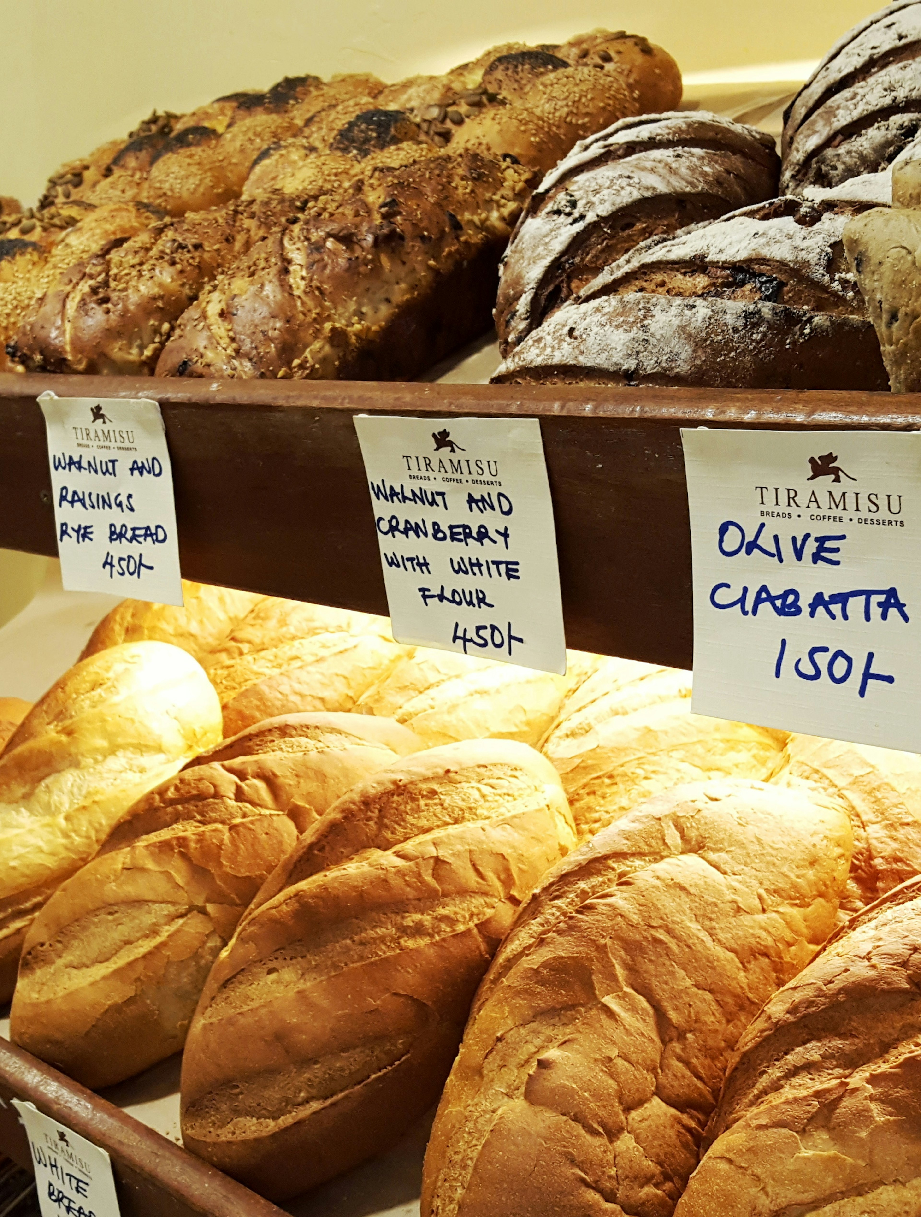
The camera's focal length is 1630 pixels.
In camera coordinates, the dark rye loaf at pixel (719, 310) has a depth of 83cm.
